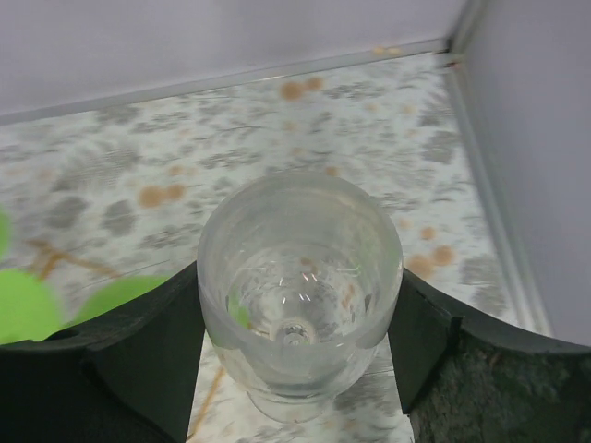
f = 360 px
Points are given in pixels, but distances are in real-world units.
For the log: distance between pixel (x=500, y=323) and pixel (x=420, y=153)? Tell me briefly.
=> Around 20.6 in.
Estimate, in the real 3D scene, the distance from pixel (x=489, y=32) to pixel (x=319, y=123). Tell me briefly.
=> 11.9 in
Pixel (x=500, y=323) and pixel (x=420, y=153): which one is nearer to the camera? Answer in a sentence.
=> It's pixel (x=500, y=323).
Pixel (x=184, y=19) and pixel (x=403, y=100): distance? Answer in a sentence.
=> My estimate is 14.1 in.
